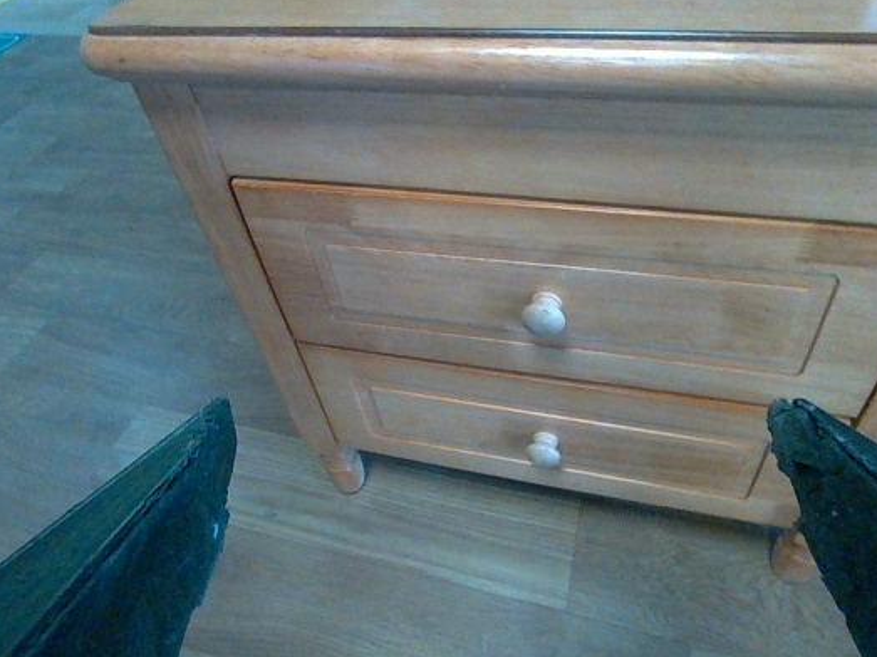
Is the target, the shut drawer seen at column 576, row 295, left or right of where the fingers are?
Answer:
right
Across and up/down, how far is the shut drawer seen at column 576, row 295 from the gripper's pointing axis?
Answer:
right 0.068 metres, down 0.138 metres
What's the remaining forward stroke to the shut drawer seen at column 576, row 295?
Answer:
about 0.250 metres
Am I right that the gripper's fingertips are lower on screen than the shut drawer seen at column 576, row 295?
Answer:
yes
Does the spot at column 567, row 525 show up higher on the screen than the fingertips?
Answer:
no
